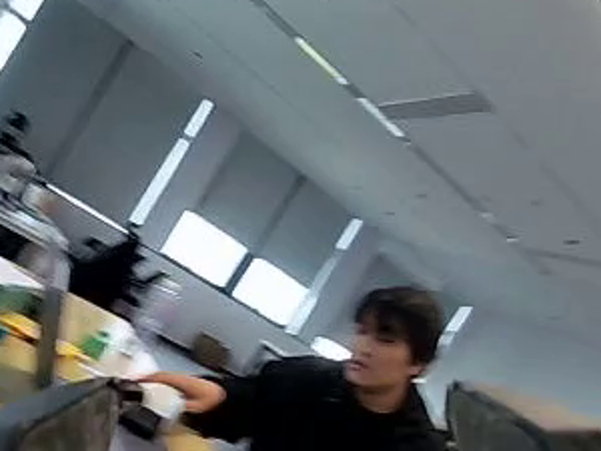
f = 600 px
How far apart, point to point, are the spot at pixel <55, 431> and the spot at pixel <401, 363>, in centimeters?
108.9

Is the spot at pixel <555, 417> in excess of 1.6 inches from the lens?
yes

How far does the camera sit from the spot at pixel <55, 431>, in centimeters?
7.1

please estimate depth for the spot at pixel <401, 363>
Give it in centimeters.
111.2

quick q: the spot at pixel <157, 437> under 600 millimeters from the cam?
no

